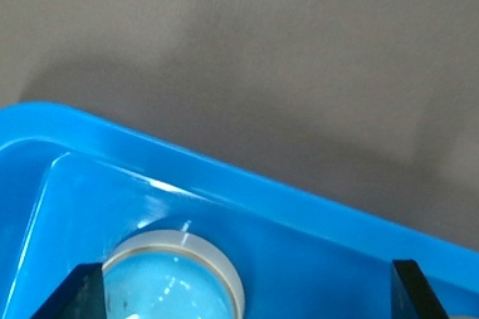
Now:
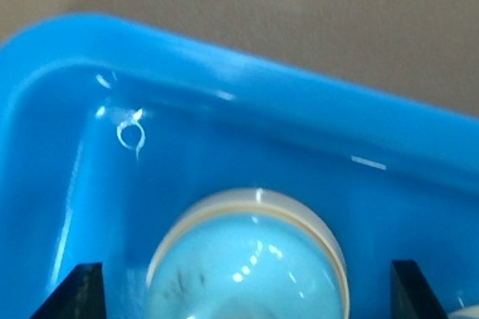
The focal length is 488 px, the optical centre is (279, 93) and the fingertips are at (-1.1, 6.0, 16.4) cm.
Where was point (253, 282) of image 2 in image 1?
[163, 307]
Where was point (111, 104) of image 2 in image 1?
[63, 160]
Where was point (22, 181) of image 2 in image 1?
out of view
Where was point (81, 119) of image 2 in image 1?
[39, 171]
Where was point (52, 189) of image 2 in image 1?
[13, 221]
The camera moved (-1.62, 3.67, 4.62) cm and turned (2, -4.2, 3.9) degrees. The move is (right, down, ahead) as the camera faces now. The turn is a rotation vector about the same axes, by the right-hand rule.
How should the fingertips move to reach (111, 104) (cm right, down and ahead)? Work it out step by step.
Same point in image 1: (63, 160)
Lens distortion: small
Without the rotation = (63, 160) rotated by (-2, 4.2, -3.9) degrees = (109, 188)
Disparity in y = 188 - 104 = 84 px
Pixels from centre = 188 - 93 = 95 px
Depth = (focal length * move down - pixels from centre * move ahead) / disparity = (488 * 3.67 - 95 * 4.62) / 84 = (1790.96 - 438.9) / 84 = 1352.06 / 84 = 16.1 cm
Right of the camera = (x - centre x) * depth / focal length = (111 - 279) * 16.1 / 488 = -5.5 cm
Down from the camera = (y - centre y) * depth / focal length = (104 - 93) * 16.1 / 488 = 0.4 cm
Offset = (right, down, depth) - fingertips = (-5.5, 0.4, 16.1) - (-1.1, 6.0, 16.4) = (-4.4, -5.6, -0.3) cm
Between the fingers? no
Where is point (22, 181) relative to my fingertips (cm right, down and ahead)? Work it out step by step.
Same point in image 1: out of view, so can't triangulate
Estimated depth: about 14.4 cm
Right of the camera = (x - centre x) * depth / focal length = (22 - 279) * 14.4 / 488 = -7.6 cm
Down from the camera = (y - centre y) * depth / focal length = (181 - 93) * 14.4 / 488 = 2.6 cm
Offset = (right, down, depth) - fingertips = (-7.6, 2.6, 14.4) - (-1.1, 6.0, 16.4) = (-6.5, -3.4, -2.0) cm
Between the fingers? no
